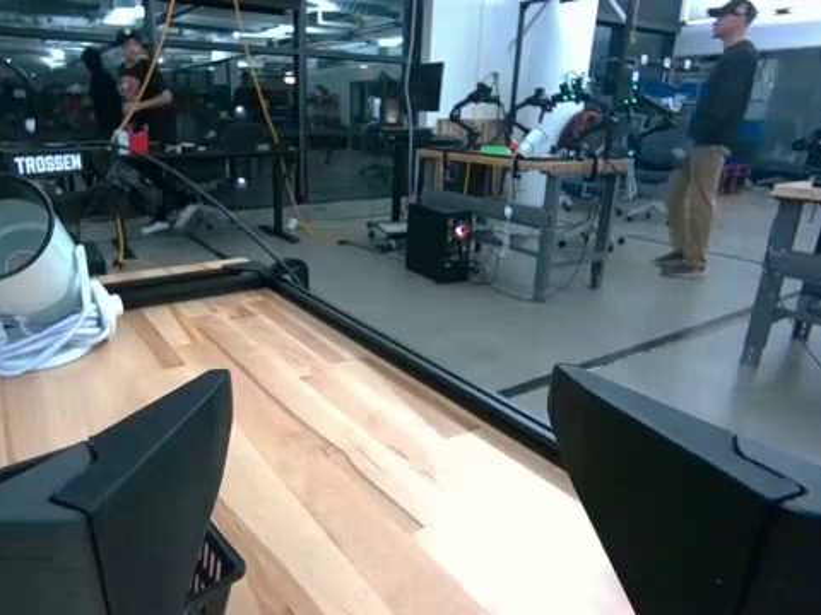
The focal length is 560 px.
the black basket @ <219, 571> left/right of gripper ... left
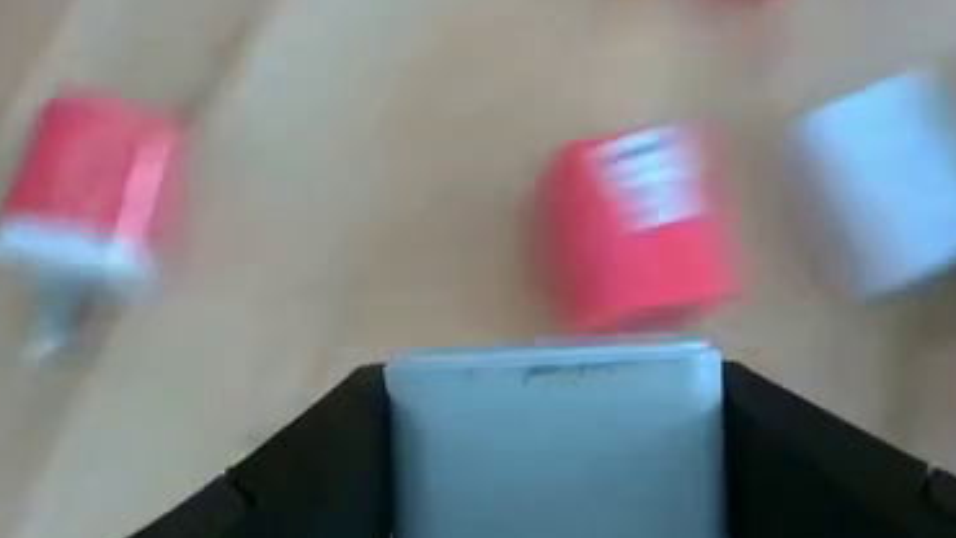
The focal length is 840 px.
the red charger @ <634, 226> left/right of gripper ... right
